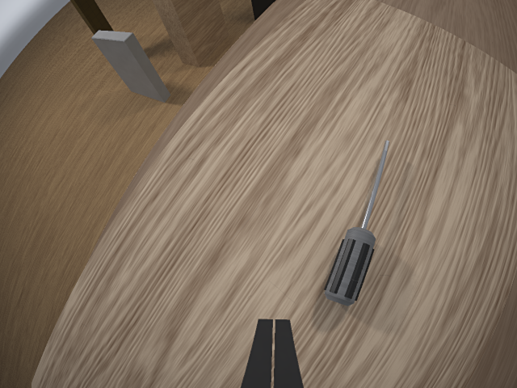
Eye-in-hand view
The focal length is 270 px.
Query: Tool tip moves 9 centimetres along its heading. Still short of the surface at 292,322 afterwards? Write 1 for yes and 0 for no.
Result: 0
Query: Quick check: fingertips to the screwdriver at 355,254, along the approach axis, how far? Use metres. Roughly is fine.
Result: about 0.06 metres
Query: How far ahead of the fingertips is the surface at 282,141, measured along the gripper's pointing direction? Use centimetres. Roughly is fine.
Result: about 14 centimetres
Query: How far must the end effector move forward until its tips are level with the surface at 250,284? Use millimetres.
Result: about 76 millimetres
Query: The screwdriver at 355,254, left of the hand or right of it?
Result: right
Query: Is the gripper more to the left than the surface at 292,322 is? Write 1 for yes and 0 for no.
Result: 1
